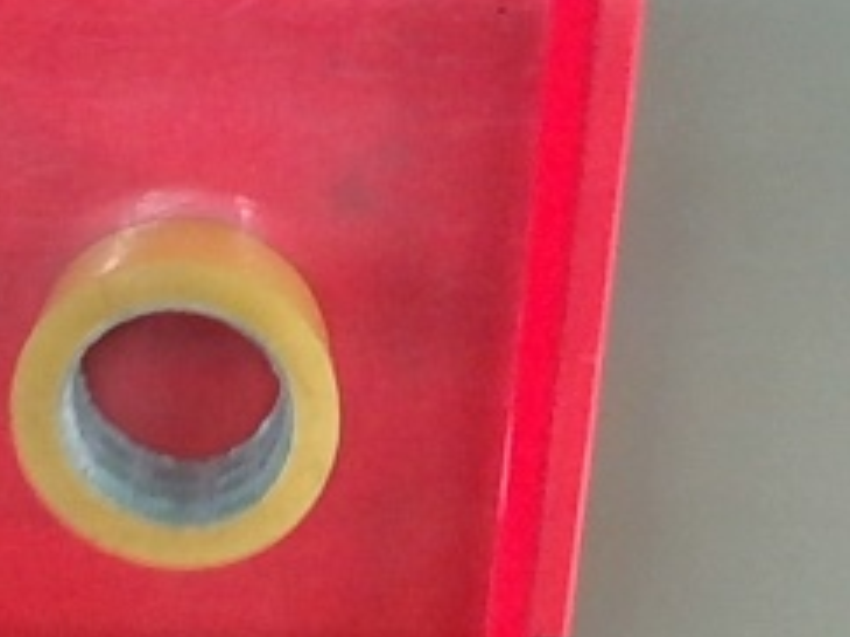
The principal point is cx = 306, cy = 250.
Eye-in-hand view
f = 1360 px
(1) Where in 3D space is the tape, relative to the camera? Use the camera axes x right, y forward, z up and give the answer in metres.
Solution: -0.056, 0.475, -0.089
